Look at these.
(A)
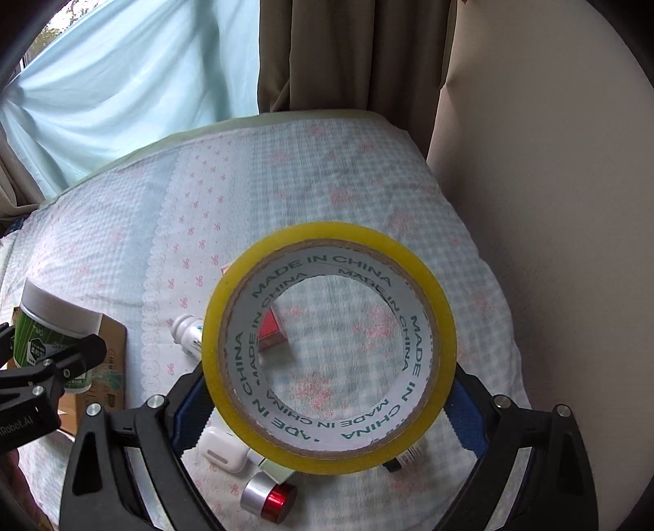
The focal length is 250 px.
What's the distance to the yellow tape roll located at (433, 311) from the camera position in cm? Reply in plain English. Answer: It's about 8 cm away.
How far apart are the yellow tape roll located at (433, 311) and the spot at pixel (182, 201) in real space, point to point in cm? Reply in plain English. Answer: Roughly 44 cm.
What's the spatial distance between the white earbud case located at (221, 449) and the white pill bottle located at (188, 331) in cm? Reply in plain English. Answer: Somewhere around 14 cm.
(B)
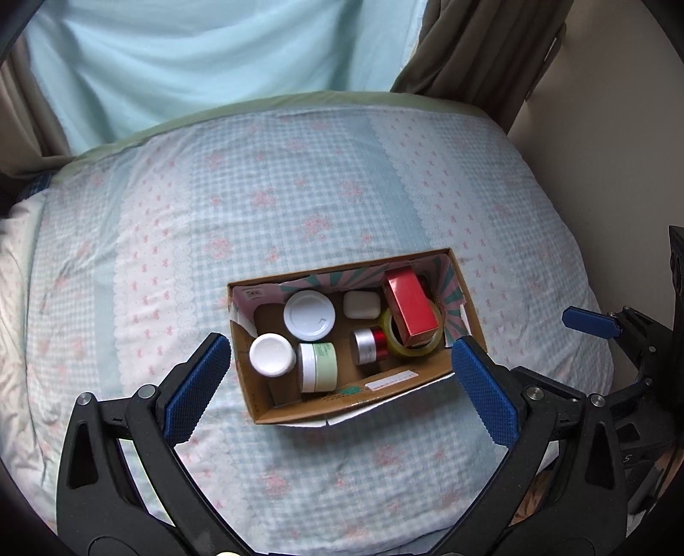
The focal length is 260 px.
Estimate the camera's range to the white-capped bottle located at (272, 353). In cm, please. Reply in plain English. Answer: Around 26 cm.
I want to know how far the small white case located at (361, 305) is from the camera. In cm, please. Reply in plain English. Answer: 39 cm from the camera.
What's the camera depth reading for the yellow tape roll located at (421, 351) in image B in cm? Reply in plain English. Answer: Estimated at 35 cm.
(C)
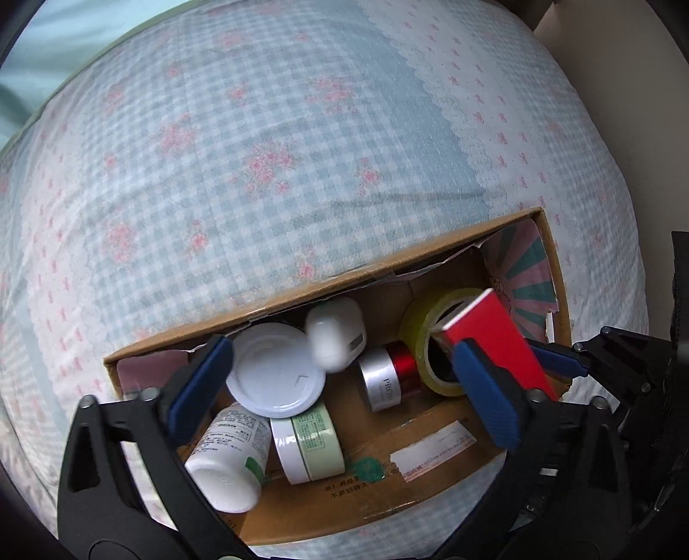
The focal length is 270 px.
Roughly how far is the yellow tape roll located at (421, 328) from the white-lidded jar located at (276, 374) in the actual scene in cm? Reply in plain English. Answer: The distance is about 11 cm.
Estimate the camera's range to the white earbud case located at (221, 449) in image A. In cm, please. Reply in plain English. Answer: I'd say 21 cm.
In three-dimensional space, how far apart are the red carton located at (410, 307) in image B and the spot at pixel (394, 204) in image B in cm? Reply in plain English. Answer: Just about 23 cm.
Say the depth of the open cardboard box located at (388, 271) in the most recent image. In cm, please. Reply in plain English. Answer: I'd say 13 cm.
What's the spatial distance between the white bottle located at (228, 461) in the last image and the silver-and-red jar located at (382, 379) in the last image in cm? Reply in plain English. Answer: About 12 cm.
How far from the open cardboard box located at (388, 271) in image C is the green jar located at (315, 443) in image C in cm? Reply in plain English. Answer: My estimate is 12 cm.
